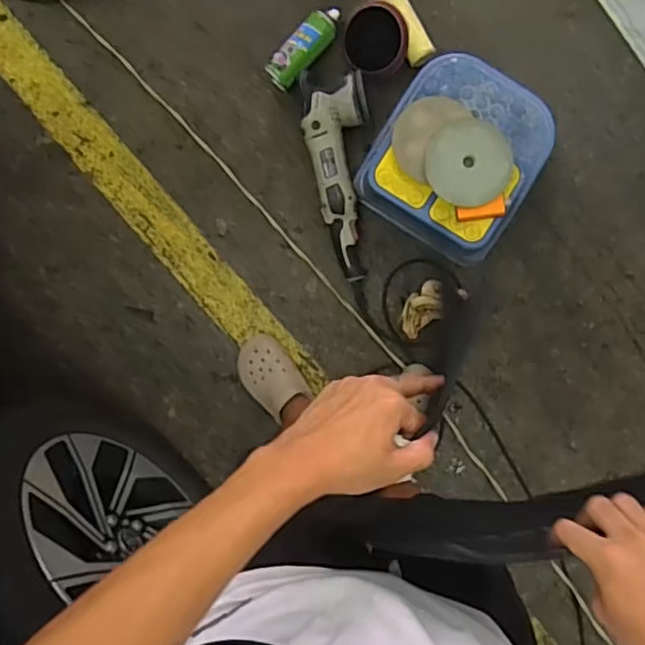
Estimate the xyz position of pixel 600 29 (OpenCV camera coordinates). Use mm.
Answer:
(555, -587, 1180)

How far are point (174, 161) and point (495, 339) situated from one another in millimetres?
772

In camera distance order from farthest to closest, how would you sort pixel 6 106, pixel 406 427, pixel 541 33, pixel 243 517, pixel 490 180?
pixel 6 106 > pixel 541 33 > pixel 490 180 > pixel 406 427 > pixel 243 517

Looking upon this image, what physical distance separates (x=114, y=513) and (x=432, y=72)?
97.0cm

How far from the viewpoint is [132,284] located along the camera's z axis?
4.373 feet

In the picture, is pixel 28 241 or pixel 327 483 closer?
pixel 327 483

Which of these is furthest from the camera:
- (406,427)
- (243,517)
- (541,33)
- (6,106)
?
(6,106)

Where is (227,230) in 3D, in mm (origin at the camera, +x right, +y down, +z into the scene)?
(-197, -192, 1300)

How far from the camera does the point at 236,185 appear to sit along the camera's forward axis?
129.4 cm

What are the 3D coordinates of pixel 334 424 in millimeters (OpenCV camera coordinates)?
(10, 76, 462)

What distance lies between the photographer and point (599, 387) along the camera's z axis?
1.261 metres

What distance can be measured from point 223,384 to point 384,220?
19.35 inches

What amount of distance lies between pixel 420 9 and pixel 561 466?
999mm

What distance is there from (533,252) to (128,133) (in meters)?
0.880

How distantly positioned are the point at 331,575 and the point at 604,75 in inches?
43.93

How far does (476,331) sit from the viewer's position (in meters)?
1.270

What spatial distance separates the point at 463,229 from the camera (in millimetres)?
1032

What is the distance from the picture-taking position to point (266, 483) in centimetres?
43.0

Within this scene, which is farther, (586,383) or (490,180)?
(586,383)

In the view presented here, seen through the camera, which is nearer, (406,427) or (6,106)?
(406,427)

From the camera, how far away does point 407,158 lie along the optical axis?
100.9cm

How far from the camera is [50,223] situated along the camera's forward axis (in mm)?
1302

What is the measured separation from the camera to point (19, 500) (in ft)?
3.011
